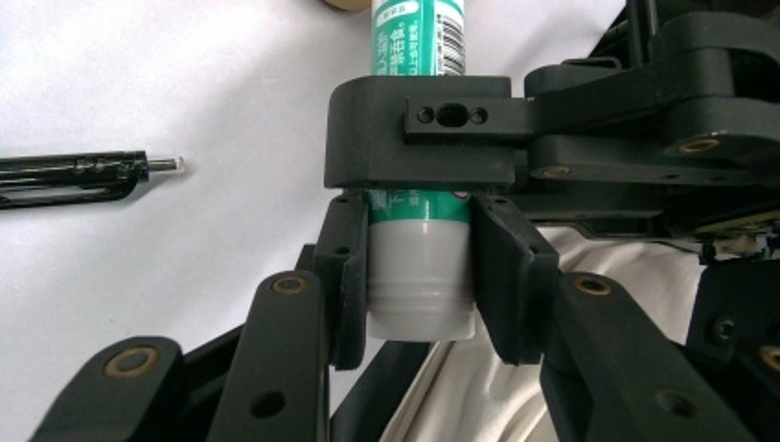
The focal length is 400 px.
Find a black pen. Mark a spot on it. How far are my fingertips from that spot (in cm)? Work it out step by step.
Where the fingertips would meet: pixel (425, 228), depth ≈ 11.2 cm
Black pen: pixel (74, 174), depth ≈ 12.4 cm
Ahead = object depth − fingertip depth = 12.4 − 11.2 = 1.2 cm
Right of the fingertips ≈ -10.9 cm
Down from the fingertips ≈ -1.7 cm
Straight-line distance = √(ahead² + right² + down²) = √(1.2² + (-10.9)² + (-1.7)²) = 11.1 cm
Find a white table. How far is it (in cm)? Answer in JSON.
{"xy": [137, 83], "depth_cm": 14.0}
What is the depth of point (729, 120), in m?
0.063
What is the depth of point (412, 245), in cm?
9.0
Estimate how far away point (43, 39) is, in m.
0.127
